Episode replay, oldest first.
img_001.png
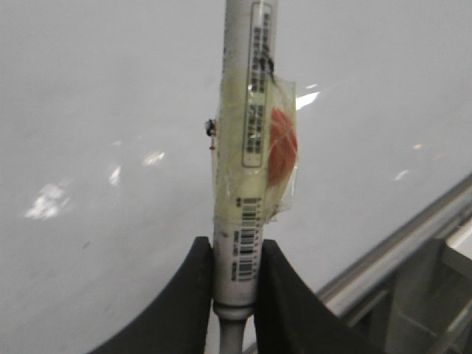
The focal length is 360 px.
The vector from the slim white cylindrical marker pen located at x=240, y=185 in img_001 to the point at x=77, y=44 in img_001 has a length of 11.4 cm.
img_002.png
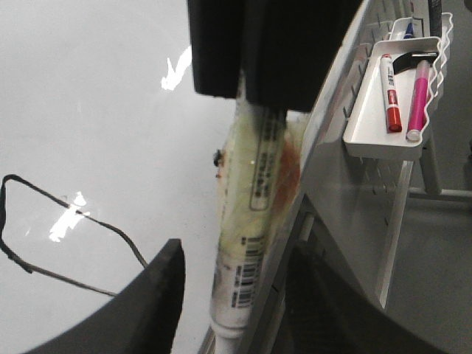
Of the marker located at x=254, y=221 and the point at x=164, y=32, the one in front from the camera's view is the marker located at x=254, y=221.
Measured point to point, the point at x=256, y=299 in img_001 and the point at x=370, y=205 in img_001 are 15.8 cm apart.
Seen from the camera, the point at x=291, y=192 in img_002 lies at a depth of 11.9 cm.
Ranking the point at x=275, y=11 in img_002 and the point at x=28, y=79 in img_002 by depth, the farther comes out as the point at x=28, y=79 in img_002.
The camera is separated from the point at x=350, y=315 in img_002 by 7.5 cm.
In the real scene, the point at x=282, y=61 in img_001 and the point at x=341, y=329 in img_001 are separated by 17.4 cm, point to point.
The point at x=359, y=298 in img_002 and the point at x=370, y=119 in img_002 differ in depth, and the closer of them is the point at x=359, y=298 in img_002.
